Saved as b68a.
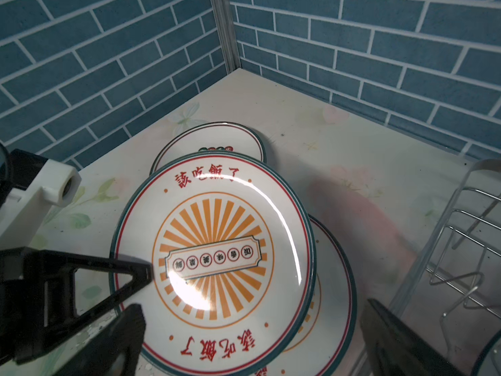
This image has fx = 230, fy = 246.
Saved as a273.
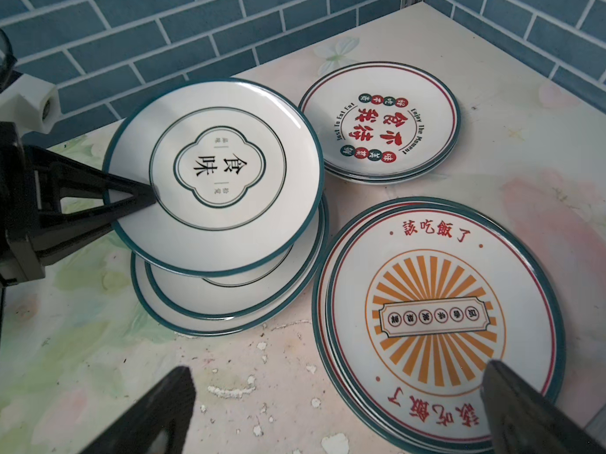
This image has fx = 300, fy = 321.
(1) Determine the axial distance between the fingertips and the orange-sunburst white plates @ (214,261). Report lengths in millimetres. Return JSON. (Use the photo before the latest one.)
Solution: {"answer_mm": 92}
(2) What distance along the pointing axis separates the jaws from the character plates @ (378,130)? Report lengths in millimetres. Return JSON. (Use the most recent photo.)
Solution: {"answer_mm": 320}
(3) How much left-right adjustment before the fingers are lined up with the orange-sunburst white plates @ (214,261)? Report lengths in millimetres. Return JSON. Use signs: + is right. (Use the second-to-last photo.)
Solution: {"right_mm": -29}
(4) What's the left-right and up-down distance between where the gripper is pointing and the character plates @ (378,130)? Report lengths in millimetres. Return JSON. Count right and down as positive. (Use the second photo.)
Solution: {"right_mm": 64, "down_mm": -2}
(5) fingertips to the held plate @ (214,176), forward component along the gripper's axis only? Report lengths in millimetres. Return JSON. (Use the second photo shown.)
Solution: {"answer_mm": 180}
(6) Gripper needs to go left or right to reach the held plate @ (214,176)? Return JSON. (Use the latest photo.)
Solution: {"answer": "left"}
